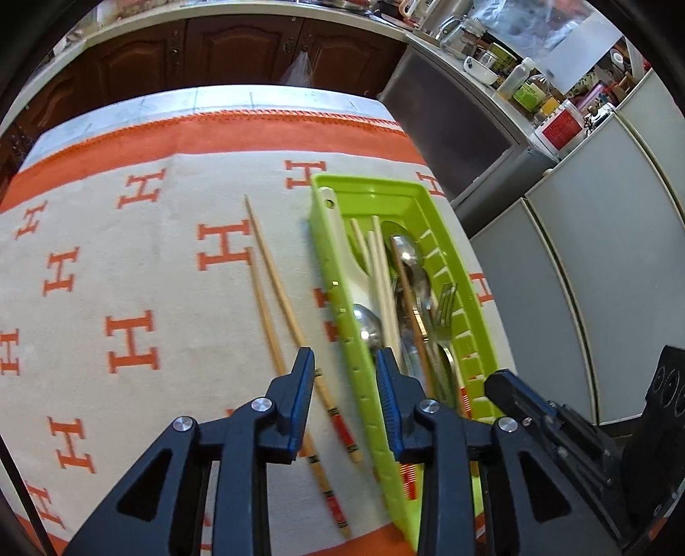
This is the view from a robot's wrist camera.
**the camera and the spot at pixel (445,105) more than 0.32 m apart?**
Yes.

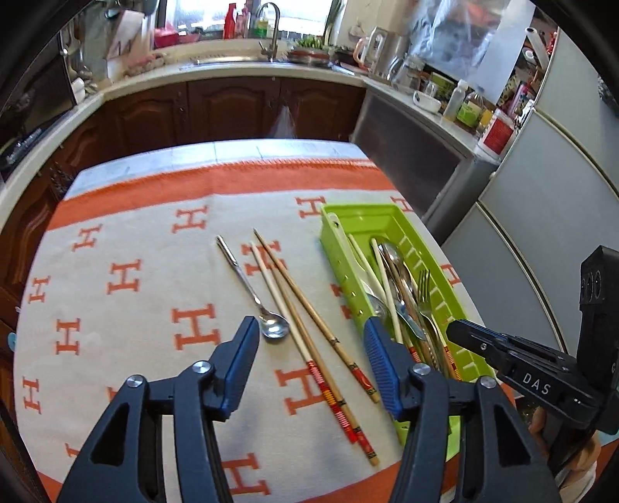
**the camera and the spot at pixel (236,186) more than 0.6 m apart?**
No.

